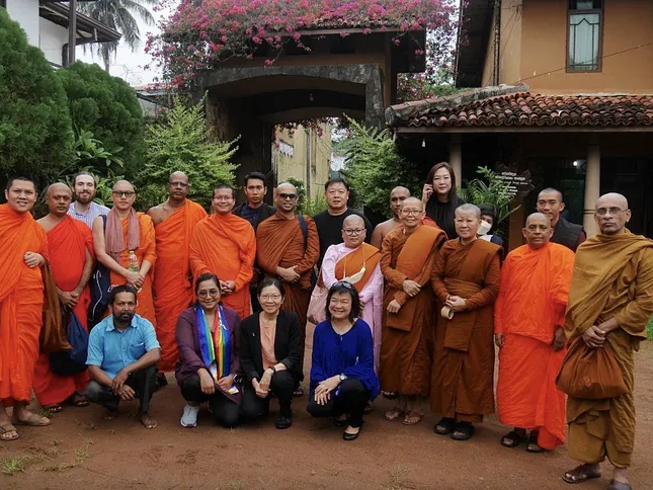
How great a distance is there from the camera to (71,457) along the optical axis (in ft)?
14.1

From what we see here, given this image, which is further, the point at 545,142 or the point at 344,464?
the point at 545,142

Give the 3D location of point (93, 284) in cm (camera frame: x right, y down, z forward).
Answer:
(-194, 33, 543)

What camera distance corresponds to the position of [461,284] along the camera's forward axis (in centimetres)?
481

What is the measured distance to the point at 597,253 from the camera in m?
4.14

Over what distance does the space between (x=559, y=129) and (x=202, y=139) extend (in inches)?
272

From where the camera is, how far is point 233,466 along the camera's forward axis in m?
4.21

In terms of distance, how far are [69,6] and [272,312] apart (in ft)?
51.6

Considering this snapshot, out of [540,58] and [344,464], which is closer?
[344,464]

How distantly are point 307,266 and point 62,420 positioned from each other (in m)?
2.29

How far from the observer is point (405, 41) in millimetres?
15134

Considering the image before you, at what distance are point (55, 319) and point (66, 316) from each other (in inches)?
13.8

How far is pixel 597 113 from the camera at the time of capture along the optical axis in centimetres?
1036

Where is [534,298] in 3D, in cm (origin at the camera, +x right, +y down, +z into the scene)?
(144, 37, 462)

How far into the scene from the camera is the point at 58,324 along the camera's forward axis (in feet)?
16.1

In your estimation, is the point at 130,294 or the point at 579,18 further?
the point at 579,18

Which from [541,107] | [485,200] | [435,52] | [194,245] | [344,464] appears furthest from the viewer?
[435,52]

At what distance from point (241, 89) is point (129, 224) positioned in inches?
414

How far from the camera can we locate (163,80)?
1445 centimetres

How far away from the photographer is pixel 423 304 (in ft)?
16.6

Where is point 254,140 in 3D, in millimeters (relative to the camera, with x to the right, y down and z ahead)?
(-1948, -2836, 17787)

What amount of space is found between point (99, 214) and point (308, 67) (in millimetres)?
9276

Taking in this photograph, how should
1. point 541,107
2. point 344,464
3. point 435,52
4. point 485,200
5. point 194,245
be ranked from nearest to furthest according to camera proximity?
point 344,464 < point 194,245 < point 485,200 < point 541,107 < point 435,52
